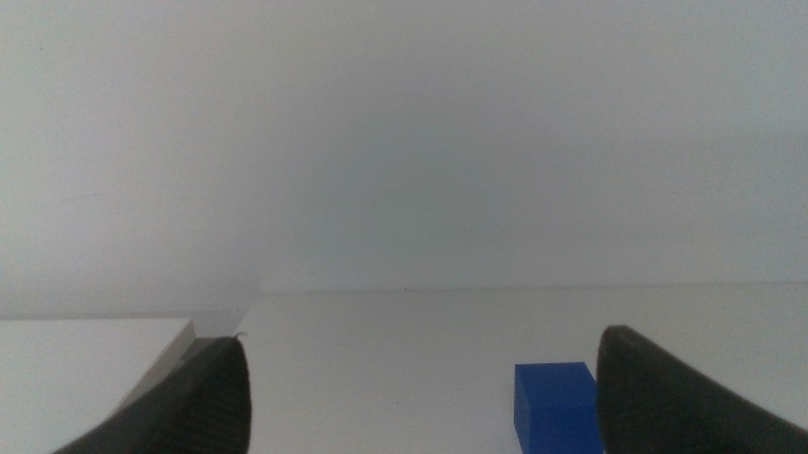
### which direction should the robot hand go, and how much, to face the blue cube straight on
No need to be exact. Reply in plain English.
I'd say 98 millimeters right and 163 millimeters down.

### Tell me the along-axis distance from the gripper's tips to the blue cube. No need to be exact. Reply in plain English.
The blue cube: 215 millimeters.

